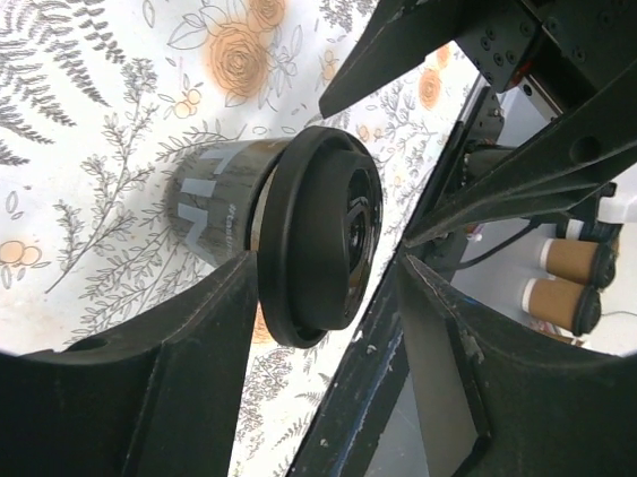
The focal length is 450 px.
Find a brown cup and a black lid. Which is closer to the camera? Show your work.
Brown cup: at (568, 304), depth ≈ 70.5 cm
Black lid: at (321, 216), depth ≈ 15.7 cm
Comparison: 15.7 < 70.5
Closer: black lid
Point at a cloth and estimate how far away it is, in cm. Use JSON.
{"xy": [132, 52], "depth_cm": 21.6}
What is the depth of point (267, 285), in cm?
15.6
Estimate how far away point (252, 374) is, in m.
0.313
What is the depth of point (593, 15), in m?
0.144
